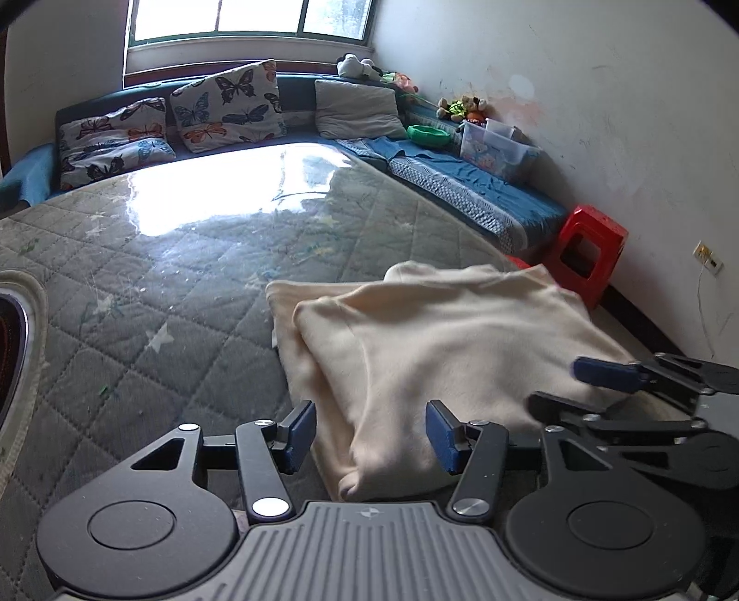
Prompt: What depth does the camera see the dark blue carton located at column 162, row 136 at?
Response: No dark blue carton in this image

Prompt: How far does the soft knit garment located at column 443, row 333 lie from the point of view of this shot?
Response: 22.2 centimetres

